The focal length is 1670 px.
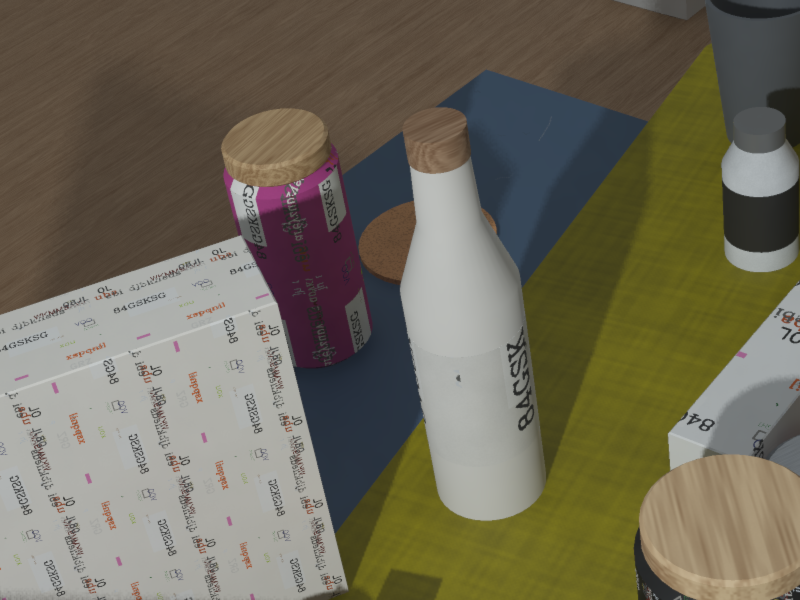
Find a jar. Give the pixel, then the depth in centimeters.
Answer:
(299, 231), 93.8 centimeters

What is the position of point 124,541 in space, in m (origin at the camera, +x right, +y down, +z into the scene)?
(-0.131, 0.115, 0.790)

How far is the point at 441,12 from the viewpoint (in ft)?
9.41

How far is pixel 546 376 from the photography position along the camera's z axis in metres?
0.97

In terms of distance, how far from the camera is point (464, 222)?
78.7 cm

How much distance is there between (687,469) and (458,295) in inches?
5.58

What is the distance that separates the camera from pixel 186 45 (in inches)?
114.67

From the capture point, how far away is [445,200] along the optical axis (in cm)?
77.7

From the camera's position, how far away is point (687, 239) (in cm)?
105.3

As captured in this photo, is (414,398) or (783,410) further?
(414,398)

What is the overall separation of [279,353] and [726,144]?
478mm

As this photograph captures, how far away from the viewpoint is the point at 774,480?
71.8 cm

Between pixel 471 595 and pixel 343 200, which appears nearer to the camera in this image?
pixel 471 595

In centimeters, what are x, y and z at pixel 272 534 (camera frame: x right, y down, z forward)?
(-6.3, 11.5, 82.1)

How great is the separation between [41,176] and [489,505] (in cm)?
189.3

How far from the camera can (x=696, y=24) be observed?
8.895 feet

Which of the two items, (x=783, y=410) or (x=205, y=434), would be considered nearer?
(x=205, y=434)

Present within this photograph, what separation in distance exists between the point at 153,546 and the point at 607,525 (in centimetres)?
23.8
